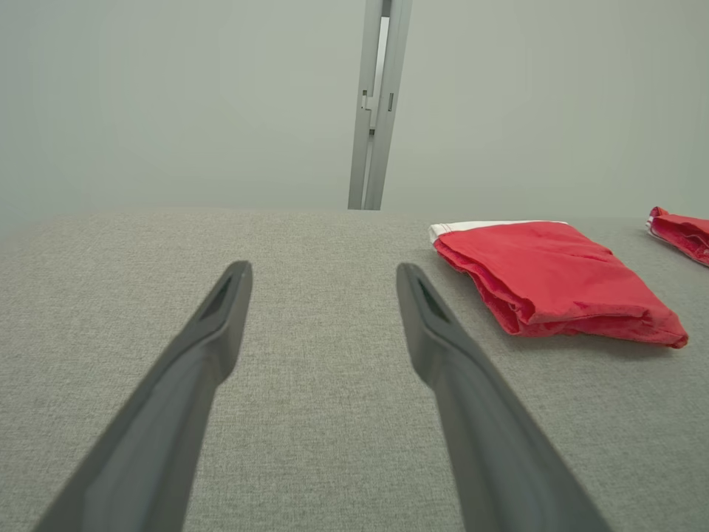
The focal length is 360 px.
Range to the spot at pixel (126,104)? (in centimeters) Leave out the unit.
65.7

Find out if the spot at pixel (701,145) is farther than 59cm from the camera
yes

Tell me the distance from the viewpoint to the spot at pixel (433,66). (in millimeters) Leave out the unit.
720

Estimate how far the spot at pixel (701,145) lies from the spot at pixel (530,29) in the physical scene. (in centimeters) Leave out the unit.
55.8

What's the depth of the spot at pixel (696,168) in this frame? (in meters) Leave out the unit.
0.947

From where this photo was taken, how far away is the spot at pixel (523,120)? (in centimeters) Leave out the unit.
80.8

